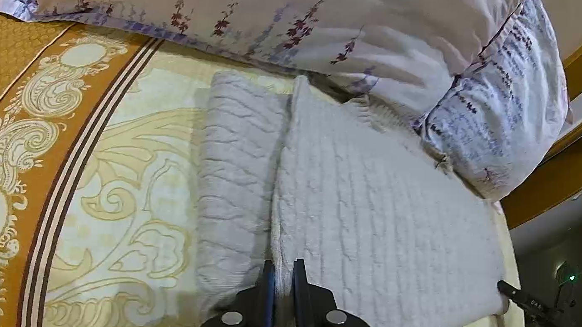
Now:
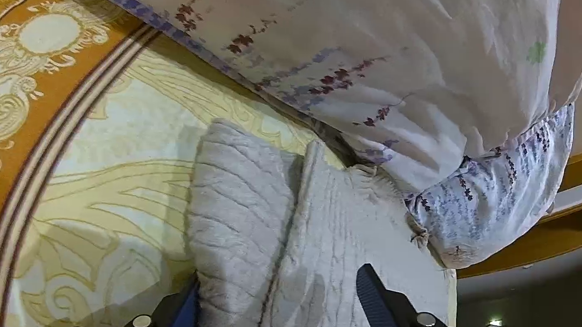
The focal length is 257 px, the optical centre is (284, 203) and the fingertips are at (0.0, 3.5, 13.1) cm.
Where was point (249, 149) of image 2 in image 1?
[241, 83]
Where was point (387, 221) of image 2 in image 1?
[400, 148]
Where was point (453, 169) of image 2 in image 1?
[444, 86]
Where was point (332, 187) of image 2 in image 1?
[325, 109]
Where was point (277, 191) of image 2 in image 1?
[271, 110]
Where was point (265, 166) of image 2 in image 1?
[256, 92]
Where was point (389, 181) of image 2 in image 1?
[384, 107]
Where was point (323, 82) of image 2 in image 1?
[290, 35]
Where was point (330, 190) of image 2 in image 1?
[323, 111]
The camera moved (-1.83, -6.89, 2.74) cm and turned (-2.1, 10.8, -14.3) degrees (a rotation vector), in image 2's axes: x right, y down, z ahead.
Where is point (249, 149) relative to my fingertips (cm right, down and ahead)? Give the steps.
Match in image 1: (241, 83)
Lens distortion: too large to triangulate
Depth ≈ 12.3 cm
Right of the camera = (x - centre x) · depth / focal length = (249 - 284) · 12.3 / 257 = -1.7 cm
Down from the camera = (y - centre y) · depth / focal length = (149 - 203) · 12.3 / 257 = -2.6 cm
Offset = (right, down, depth) - fingertips = (-1.7, -2.6, 12.3) - (0.0, 3.5, 13.1) = (-1.7, -6.1, -0.8) cm
Between the fingers? no
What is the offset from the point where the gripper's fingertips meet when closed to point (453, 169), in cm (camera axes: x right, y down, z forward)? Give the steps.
Match in image 1: (444, 86)
Lens distortion: too large to triangulate
Depth ≈ 25.3 cm
Right of the camera ≈ 19.8 cm
Down from the camera ≈ -4.1 cm
Offset = (right, down, depth) - fingertips = (19.8, -4.1, 25.3) - (0.0, 3.5, 13.1) = (19.8, -7.6, 12.2) cm
Between the fingers? no
